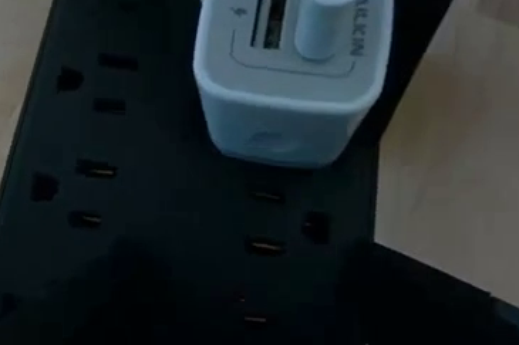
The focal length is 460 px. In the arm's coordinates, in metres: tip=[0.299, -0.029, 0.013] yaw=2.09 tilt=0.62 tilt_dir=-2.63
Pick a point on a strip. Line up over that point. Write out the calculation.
Strip: pixel (157, 200)
Where the gripper would land: (244, 256)
Error right in the picture ≈ -0.021 m
Error up in the picture ≈ 0.012 m
Picture right, in the arm's axes = (cos(yaw), sin(yaw)) = (cos(2.09), sin(2.09)) = (-0.496, 0.868)
Picture up, in the arm's axes = (-sin(yaw), cos(yaw)) = (-0.868, -0.496)
Move = error right × picture right + error up × picture up = -0.021 × (-0.496, 0.868) + 0.012 × (-0.868, -0.496) = (0.000, -0.024) m
Target = tip + move = (0.299, -0.029) + (0.000, -0.024) = (0.299, -0.053) m
Length of the move = √(0.000² + (-0.024)²) = 0.024 m
Lined up already (within 0.02 m)? 0.024 ≥ 0.02, so no
